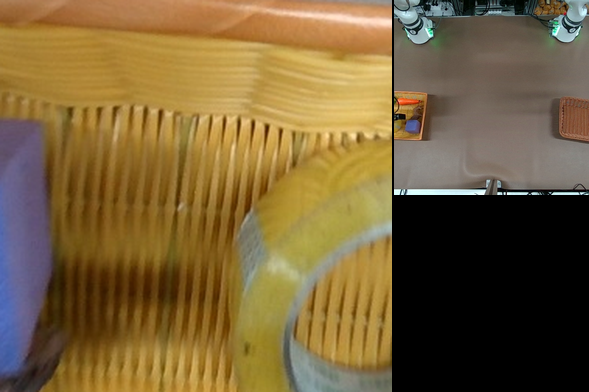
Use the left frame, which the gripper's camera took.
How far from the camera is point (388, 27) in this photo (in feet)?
0.47

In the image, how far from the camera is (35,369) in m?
0.21

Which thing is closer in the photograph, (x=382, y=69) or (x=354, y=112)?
(x=382, y=69)

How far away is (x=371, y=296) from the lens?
0.761ft

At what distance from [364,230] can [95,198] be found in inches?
3.81

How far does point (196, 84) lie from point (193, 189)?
5.1 centimetres

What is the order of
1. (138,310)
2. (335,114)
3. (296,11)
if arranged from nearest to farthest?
1. (296,11)
2. (335,114)
3. (138,310)

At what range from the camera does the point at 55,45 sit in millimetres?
158

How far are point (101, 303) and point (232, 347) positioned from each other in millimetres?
67

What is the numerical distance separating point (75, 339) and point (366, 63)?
151 millimetres

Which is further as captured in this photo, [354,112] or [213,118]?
[213,118]

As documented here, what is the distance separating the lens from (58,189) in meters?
0.22

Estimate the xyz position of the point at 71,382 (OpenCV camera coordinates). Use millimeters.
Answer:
(-51, 75, 239)

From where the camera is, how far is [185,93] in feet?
0.62

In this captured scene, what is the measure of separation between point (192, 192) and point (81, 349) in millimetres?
78

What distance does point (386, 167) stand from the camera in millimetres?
181

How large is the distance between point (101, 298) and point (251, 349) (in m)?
0.07

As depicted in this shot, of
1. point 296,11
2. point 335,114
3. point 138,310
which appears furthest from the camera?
point 138,310

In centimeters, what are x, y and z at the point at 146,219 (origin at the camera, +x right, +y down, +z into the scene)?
(-1.8, 0.9, 22.3)

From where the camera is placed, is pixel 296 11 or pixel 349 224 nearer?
pixel 296 11

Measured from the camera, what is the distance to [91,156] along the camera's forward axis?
0.709 feet

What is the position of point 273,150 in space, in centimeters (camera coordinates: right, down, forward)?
(2.7, -1.6, 21.6)

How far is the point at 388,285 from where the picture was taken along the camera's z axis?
0.756 feet
